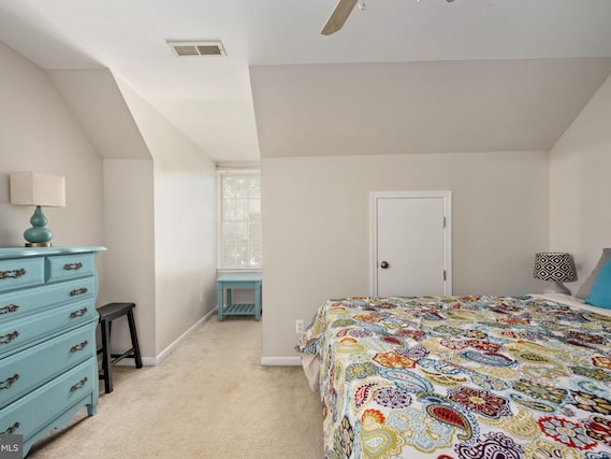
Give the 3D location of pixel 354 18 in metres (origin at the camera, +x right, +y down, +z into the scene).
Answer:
(0.29, -1.24, 1.79)

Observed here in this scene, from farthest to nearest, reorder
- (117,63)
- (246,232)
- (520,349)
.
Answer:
(246,232), (117,63), (520,349)

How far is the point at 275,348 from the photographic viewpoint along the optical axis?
2.95m

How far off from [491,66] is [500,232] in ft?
4.93

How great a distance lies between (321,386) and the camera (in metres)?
1.79

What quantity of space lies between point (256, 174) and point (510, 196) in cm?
359

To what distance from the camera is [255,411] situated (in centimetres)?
216

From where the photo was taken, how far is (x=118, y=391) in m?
2.39

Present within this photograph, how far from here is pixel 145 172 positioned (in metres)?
2.90

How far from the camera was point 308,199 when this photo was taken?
2969mm

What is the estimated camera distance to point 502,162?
2976mm

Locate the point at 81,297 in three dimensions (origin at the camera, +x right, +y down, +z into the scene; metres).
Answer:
(-1.50, 0.45, 1.94)

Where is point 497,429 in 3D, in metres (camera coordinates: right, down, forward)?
(0.49, 0.52, 0.80)

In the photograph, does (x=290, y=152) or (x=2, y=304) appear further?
(x=290, y=152)

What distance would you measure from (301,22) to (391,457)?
6.88 ft

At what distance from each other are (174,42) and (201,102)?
943 mm

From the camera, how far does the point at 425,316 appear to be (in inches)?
74.8

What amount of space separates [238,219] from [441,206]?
334 centimetres

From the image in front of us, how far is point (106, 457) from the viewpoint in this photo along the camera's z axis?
169 centimetres

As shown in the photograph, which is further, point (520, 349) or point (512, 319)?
point (512, 319)

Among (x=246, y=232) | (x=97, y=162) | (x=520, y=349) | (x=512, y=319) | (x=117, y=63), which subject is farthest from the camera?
(x=246, y=232)

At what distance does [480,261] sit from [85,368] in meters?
3.40
